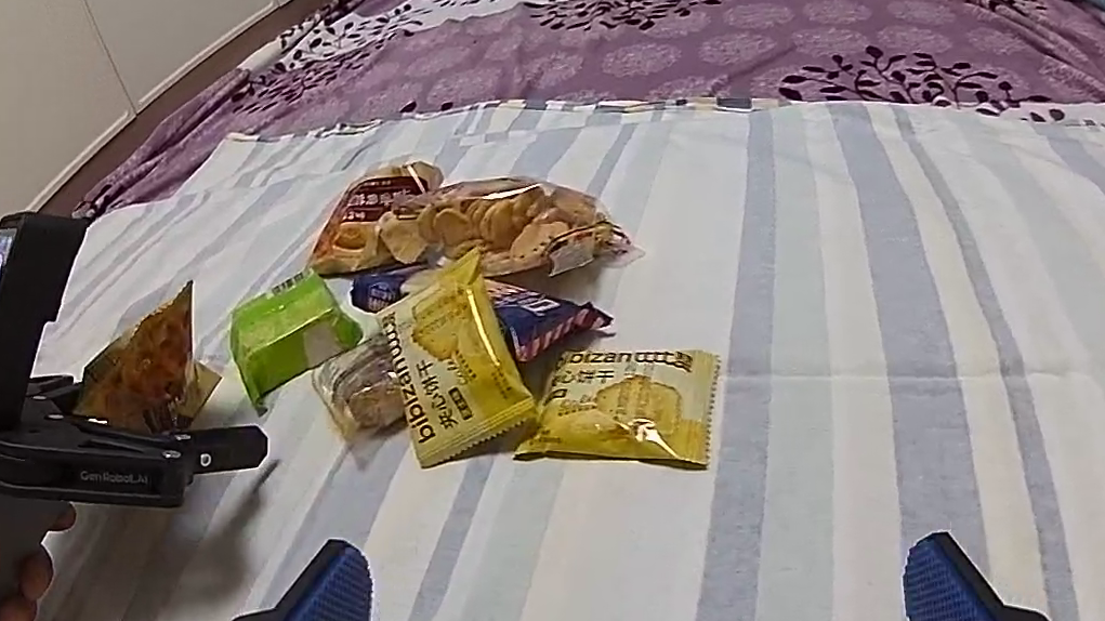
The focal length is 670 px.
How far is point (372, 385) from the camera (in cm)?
26.3
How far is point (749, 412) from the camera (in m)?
0.25
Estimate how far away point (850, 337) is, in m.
0.27
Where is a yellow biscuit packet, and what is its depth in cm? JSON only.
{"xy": [606, 403], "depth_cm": 24.9}
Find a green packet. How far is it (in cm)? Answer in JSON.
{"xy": [288, 329], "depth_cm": 30.3}
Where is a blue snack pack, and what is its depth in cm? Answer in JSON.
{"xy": [534, 319], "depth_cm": 26.9}
